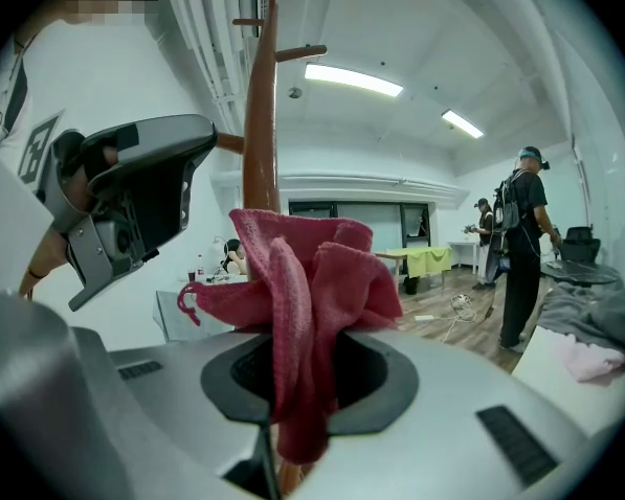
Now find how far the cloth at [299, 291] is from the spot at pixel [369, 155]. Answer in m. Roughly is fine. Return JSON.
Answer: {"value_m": 3.34}
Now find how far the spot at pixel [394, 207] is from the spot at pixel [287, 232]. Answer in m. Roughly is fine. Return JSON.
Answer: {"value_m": 3.90}
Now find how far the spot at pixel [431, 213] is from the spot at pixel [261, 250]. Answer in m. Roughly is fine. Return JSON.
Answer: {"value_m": 4.50}
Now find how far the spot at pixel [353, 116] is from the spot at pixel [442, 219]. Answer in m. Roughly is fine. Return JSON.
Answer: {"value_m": 3.11}
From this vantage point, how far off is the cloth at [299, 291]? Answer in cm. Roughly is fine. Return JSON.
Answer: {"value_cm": 9}
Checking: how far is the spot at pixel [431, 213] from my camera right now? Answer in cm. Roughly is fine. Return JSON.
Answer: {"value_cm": 333}
